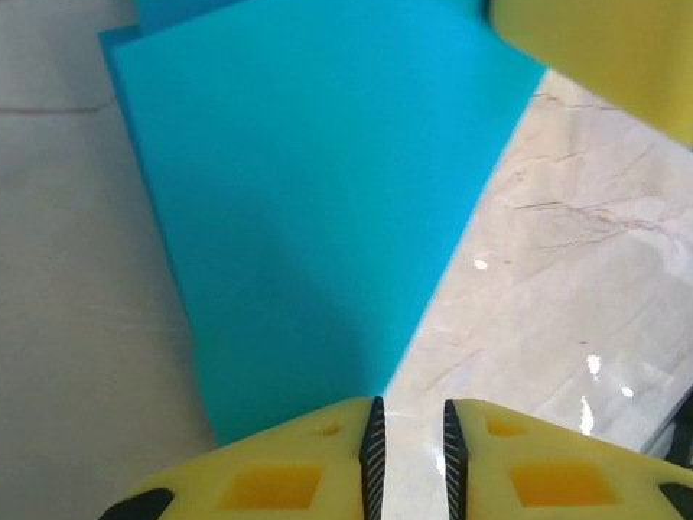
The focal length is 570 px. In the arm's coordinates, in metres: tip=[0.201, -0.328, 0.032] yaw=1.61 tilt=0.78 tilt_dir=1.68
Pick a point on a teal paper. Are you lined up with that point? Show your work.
Teal paper: at (316, 181)
Where the gripper would land if lowered straight down: (358, 386)
Offset right in the picture ≈ -0.006 m
Offset up in the picture ≈ 0.041 m
Picture right, in the arm's axes = (cos(yaw), sin(yaw)) = (cos(1.61), sin(1.61)) = (-0.039, 0.999)
Picture up, in the arm's axes = (-sin(yaw), cos(yaw)) = (-0.999, -0.039)
Move = offset right · picture right + offset up · picture up = -0.006 · (-0.039, 0.999) + 0.041 · (-0.999, -0.039) = (-0.041, -0.008) m
New position = tip + move = (0.201, -0.328) + (-0.041, -0.008) = (0.160, -0.336) m
Distance to move = √((-0.041)² + (-0.008)²) = 0.042 m
Lined up (within 0.02 m)? 0.042 ≥ 0.02, so no
